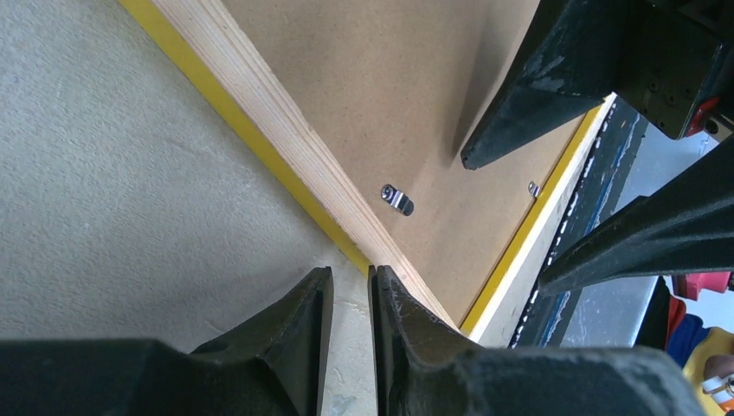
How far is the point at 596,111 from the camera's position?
0.30 metres

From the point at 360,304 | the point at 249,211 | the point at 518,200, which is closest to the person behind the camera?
the point at 249,211

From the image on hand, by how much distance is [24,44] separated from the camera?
3.36 inches

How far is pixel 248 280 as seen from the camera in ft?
0.45

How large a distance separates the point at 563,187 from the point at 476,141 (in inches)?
5.66

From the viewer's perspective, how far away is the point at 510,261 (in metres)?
0.25

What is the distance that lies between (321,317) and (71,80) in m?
0.09

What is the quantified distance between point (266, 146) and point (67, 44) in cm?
5.5

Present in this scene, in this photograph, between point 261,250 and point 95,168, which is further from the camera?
point 261,250

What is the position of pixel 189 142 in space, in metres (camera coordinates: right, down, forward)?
(-0.056, -0.021, 0.113)

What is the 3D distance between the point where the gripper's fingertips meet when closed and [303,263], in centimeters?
2.2

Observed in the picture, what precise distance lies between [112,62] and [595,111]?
325mm

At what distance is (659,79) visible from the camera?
0.479 ft

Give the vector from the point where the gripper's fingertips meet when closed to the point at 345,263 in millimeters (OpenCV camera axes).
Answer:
(-4, -2, 20)

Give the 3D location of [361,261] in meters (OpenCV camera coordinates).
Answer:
(-0.005, 0.021, 0.162)

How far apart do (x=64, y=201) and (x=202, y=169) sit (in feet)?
0.12

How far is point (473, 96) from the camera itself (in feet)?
0.64

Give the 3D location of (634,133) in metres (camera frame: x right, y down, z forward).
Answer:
(0.297, -0.088, 0.418)

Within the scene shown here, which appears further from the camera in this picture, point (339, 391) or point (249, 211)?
point (339, 391)

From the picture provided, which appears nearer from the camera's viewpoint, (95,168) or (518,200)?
(95,168)

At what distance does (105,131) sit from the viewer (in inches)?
3.88

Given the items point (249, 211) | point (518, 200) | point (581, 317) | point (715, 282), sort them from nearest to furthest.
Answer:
point (249, 211) → point (518, 200) → point (581, 317) → point (715, 282)

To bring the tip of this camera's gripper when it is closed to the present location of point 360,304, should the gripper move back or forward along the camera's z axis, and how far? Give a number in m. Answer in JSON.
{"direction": "forward", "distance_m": 0.032}

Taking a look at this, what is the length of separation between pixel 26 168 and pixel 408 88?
0.435ft

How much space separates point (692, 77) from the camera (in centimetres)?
13.2

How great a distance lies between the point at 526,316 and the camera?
1.091 feet

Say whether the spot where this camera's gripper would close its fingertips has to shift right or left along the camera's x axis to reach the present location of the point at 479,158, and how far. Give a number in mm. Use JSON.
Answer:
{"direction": "right", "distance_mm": 60}
